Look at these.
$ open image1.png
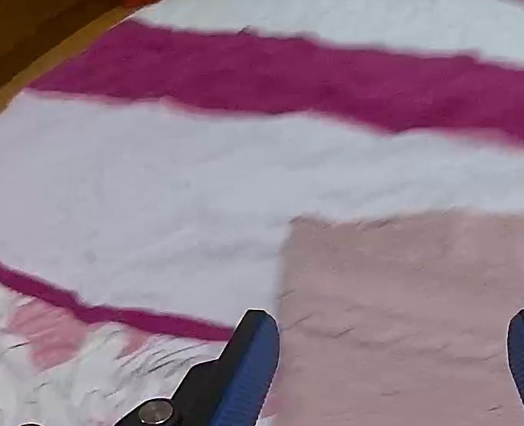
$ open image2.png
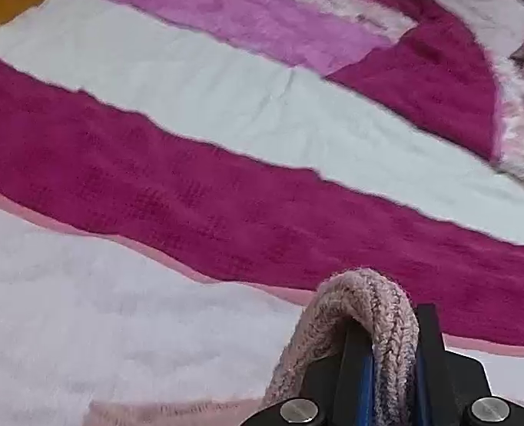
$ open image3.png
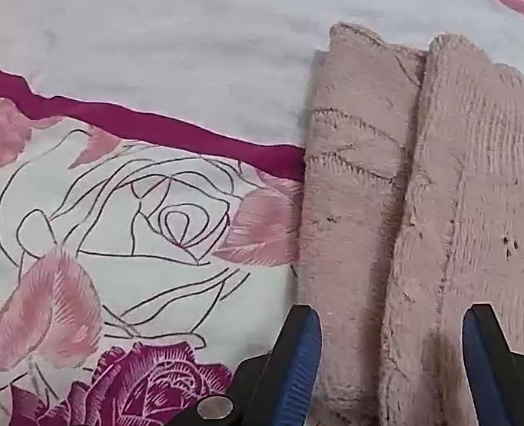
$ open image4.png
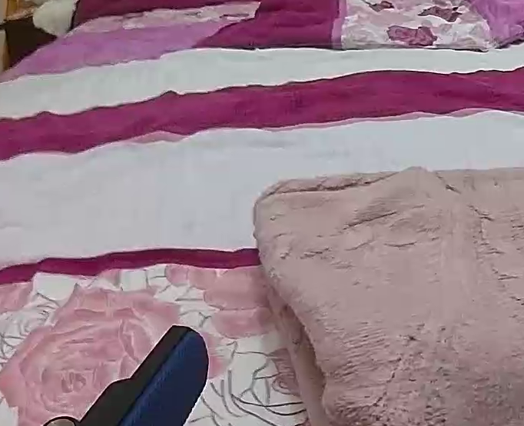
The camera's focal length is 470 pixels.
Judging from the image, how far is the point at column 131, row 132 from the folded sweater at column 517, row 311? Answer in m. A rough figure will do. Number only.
0.41
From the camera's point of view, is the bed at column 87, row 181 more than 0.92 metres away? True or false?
False.
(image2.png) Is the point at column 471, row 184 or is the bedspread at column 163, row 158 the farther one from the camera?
point at column 471, row 184
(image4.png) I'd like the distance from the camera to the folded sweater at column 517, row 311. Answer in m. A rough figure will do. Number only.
0.15
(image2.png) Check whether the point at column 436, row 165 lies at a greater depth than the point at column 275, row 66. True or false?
False.
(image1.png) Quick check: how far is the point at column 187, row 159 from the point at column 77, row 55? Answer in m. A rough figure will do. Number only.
0.32
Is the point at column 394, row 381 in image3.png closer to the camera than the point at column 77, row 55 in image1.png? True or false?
True.
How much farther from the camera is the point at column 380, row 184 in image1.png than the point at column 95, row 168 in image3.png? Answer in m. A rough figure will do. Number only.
0.14
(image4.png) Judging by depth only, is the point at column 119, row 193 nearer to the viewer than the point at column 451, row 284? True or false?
False.
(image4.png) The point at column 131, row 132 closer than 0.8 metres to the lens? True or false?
True.
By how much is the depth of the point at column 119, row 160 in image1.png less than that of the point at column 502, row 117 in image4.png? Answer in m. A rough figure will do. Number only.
0.07
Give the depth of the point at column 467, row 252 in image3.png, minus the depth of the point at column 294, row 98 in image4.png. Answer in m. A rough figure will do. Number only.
-0.37
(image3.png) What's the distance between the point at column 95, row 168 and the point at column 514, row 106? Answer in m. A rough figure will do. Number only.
0.18
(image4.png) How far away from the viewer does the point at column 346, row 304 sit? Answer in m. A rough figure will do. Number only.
0.16
